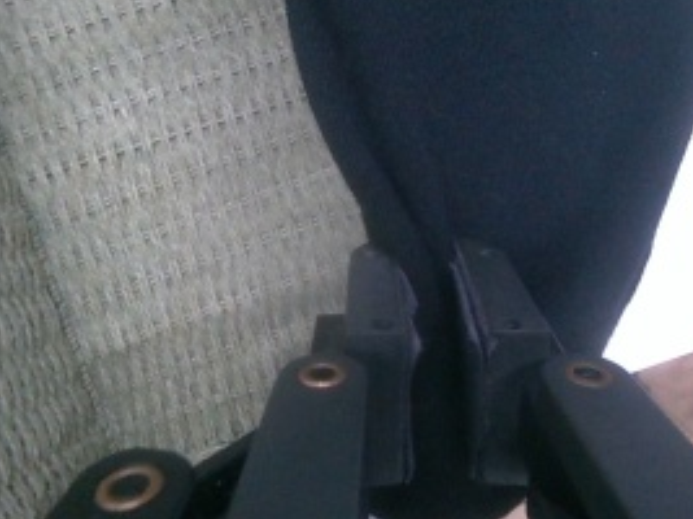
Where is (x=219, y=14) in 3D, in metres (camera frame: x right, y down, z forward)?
(-0.074, -0.144, 0.330)

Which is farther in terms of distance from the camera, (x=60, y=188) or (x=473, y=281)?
(x=60, y=188)

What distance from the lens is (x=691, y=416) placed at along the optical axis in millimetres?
500

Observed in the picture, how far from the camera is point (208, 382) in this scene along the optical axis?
1.128ft

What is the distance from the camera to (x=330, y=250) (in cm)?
34.1

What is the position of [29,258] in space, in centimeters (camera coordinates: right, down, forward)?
(-17.7, -0.1, 32.1)

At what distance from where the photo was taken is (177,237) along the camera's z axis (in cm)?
33.7

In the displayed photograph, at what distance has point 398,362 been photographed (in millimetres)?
83

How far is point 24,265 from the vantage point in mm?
315

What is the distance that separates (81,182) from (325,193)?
14.2 cm

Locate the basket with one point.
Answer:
[115,175]

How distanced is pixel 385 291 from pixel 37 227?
0.30 metres

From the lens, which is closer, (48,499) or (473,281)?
(473,281)

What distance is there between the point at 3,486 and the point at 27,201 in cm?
16.0

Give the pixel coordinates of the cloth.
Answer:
[520,107]

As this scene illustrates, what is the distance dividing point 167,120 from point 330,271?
0.429 ft

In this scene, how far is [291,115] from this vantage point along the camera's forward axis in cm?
33.6

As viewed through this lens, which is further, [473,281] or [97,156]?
[97,156]

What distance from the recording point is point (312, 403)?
6.8cm
